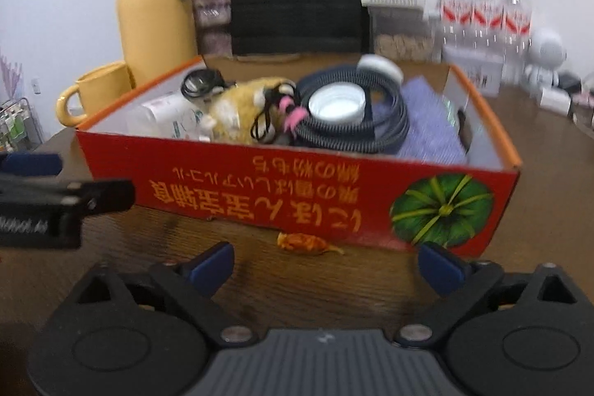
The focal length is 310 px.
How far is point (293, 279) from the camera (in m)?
0.172
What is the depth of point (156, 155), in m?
0.180
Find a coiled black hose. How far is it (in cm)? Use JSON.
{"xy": [353, 130], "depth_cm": 20.5}
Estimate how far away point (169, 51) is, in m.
0.431
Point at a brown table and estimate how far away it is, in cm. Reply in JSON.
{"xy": [575, 207], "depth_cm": 21.4}
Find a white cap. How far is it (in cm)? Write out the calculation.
Position in the image: (338, 107)
Edge pixels: (308, 103), (365, 103)
Span in pixels = 365 - 308 = 57 px
True span ≈ 4.2 cm
Depth = focal length * true span / span in pixels = 310 * 4.2 / 57 = 22.8 cm
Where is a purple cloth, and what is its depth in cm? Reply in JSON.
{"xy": [432, 125], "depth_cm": 21.8}
